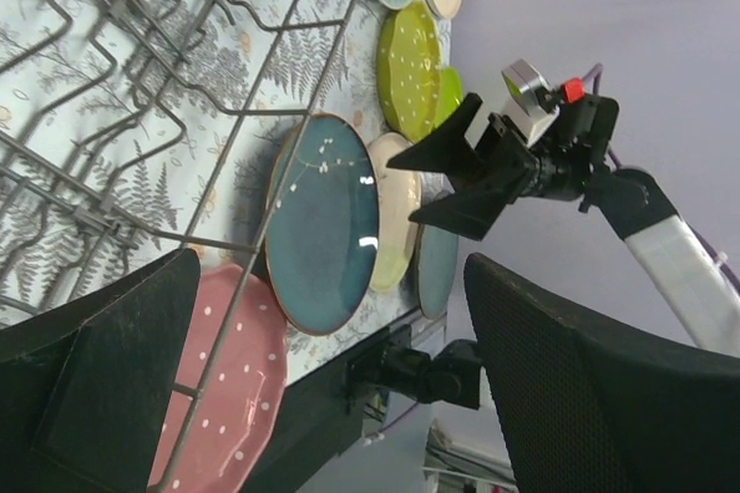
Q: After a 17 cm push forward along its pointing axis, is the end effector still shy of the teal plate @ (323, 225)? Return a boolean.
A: True
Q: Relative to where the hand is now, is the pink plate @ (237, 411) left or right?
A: Left
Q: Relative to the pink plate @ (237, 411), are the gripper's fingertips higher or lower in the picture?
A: Higher
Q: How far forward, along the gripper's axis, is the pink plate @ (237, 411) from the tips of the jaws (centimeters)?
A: Approx. 4.2 cm
